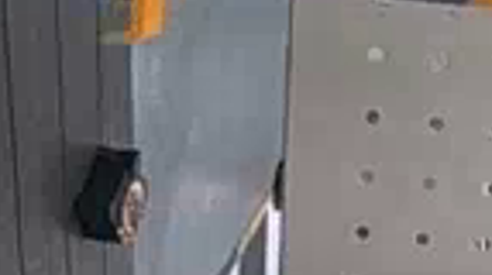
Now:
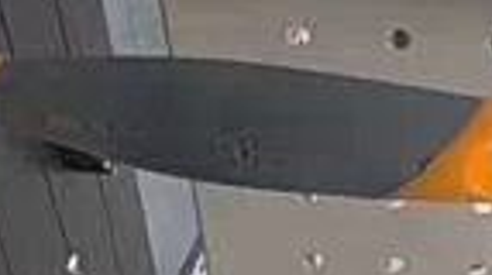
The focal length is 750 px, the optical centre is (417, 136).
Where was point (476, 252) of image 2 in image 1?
[490, 174]
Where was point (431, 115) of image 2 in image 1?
out of view
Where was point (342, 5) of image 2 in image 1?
out of view
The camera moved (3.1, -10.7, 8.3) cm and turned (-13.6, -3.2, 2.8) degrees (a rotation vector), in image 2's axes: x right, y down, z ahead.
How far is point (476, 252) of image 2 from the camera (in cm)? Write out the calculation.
Same point in image 1: (490, 174)
Lens distortion: small
Without the rotation = (490, 174) rotated by (13.6, 3.2, -2.8) degrees = (532, -11)
Disparity in y = -11 − 252 = -263 px
Pixels from centre = -11 − 136 = -147 px
Depth = (focal length × move down − pixels from centre × move ahead) ÷ disparity = (750 × (-10.7) − (-147) × 8.3) ÷ (-263) = (-8025 − (-1220.1)) ÷ (-263) = -6804.9 ÷ (-263) = 25.9 cm
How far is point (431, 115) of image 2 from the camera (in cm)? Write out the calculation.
Same point in image 1: out of view, so can't triangulate
Estimated depth ≈ 12.7 cm
